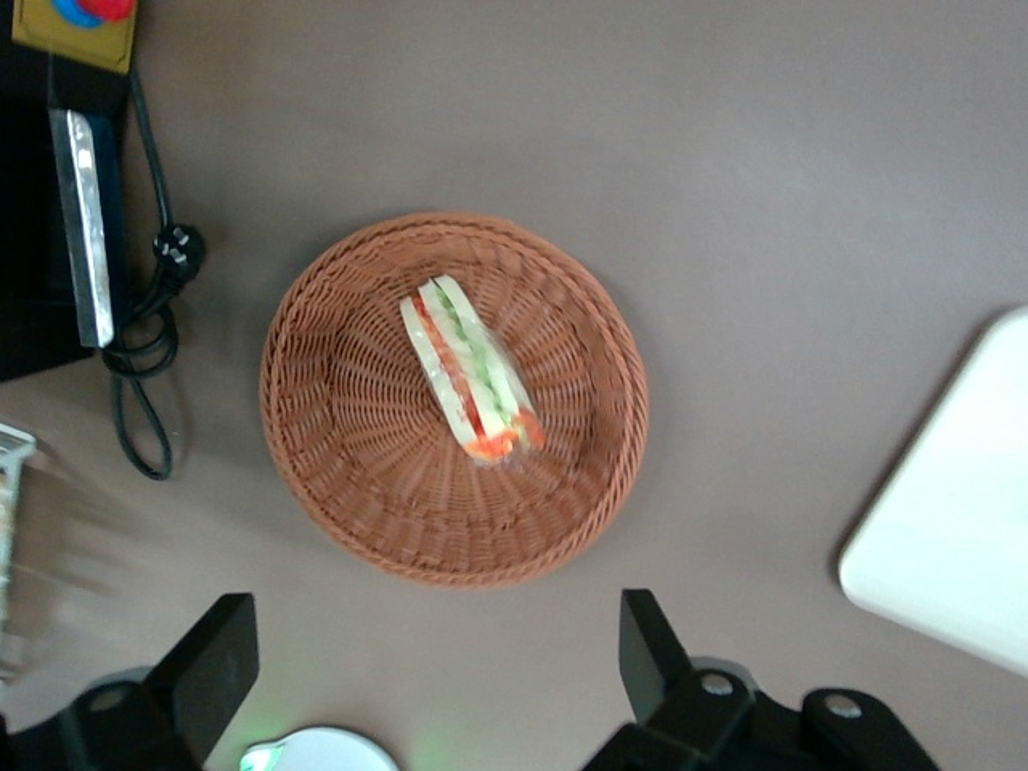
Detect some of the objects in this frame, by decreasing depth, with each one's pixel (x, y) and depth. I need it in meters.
- brown wicker basket: [354, 428], 0.524 m
- black power cable: [179, 249], 0.479 m
- yellow emergency stop box: [101, 42], 0.428 m
- wrapped sandwich: [482, 399], 0.393 m

